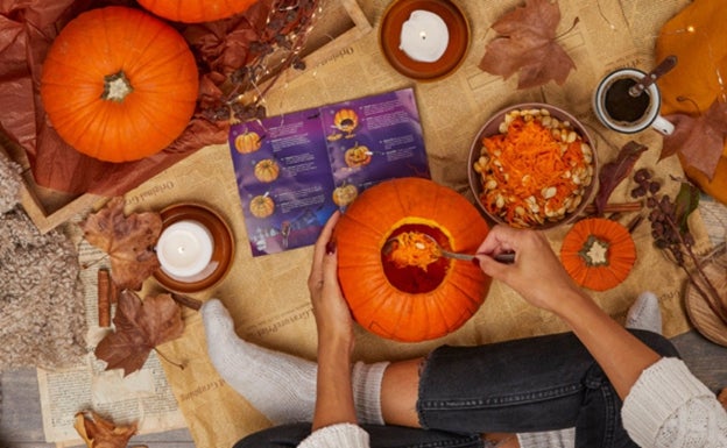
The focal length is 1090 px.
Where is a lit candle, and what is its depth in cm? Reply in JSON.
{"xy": [184, 249], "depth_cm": 160.7}
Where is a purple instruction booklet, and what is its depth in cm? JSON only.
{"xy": [320, 163], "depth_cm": 165.3}
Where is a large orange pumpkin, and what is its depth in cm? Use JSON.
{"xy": [410, 285], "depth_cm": 151.5}
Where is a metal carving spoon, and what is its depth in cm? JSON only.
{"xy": [449, 253], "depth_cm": 145.7}
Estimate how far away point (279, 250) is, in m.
1.658
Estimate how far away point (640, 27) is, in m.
1.644
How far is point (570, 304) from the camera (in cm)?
143.4
